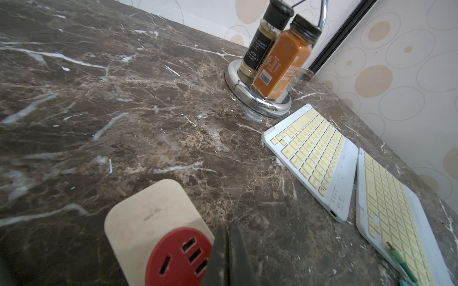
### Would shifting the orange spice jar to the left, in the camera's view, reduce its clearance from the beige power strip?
yes

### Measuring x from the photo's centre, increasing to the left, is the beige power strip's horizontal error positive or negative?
positive

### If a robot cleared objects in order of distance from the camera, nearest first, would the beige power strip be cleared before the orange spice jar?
yes

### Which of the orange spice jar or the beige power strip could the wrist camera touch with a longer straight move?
the orange spice jar

